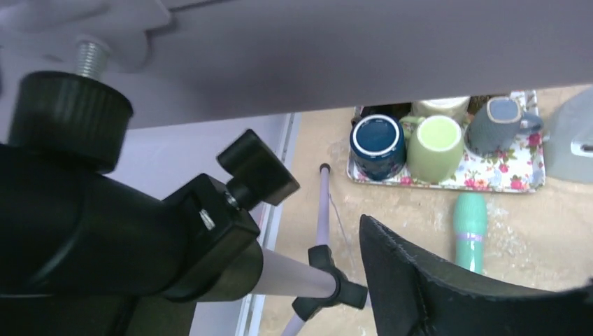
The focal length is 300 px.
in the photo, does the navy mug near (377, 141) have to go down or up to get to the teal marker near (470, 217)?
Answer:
down
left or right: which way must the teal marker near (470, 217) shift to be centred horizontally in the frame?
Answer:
left
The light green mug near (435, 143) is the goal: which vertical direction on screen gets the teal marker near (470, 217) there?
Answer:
up
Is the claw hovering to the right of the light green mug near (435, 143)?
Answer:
no
